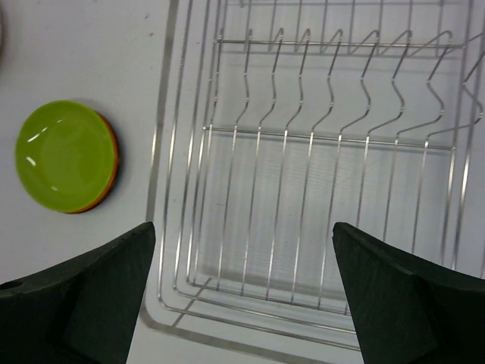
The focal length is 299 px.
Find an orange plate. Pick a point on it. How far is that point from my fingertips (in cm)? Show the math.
Where the fingertips would meet: at (242, 230), depth ≈ 14.9 cm
Orange plate: at (112, 162), depth ≈ 39.1 cm
Forward = object depth - fingertip depth = 39.1 - 14.9 = 24.2 cm
Right of the fingertips ≈ -17.4 cm
Down from the fingertips ≈ -5.1 cm
Total distance = sqrt(forward^2 + right^2 + down^2) = sqrt(24.2^2 + (-17.4)^2 + (-5.1)^2) = 30.2 cm
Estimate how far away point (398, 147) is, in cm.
33.9
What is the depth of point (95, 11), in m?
0.426
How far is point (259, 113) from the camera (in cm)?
37.4
